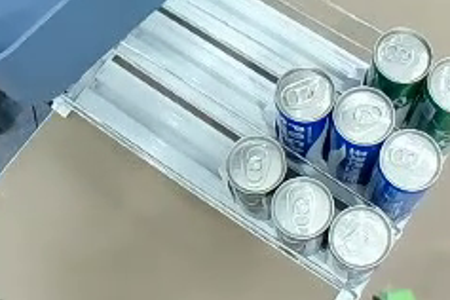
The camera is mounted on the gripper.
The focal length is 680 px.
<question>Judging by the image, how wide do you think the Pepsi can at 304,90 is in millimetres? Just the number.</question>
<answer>44</answer>
